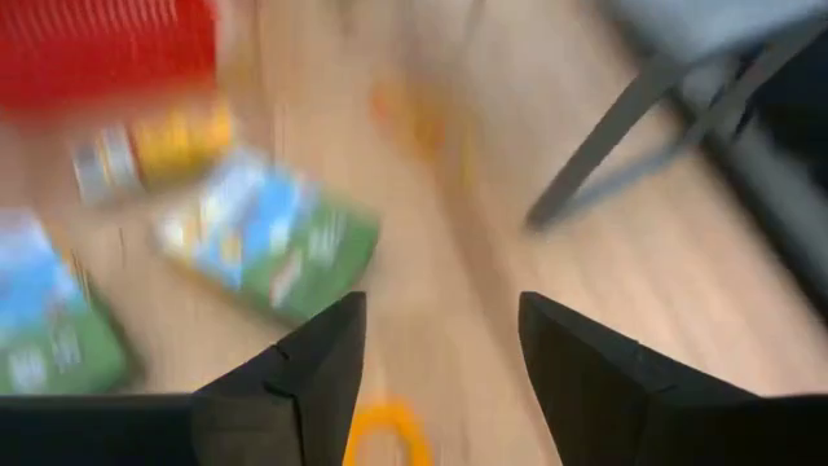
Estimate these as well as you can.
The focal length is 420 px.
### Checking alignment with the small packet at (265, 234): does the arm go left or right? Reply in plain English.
The lateral correction needed for the small packet at (265, 234) is to the left.

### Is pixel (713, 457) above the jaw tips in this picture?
No.

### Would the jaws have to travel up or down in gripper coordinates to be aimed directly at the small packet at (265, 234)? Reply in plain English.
To aim directly at the small packet at (265, 234), the end effector must shift, in its own frame, down.

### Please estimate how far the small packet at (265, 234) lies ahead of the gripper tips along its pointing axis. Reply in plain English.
The axial distance from the jaws to the small packet at (265, 234) is 4.5 inches.

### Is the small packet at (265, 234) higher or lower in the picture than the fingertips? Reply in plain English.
The small packet at (265, 234) is higher in the picture.

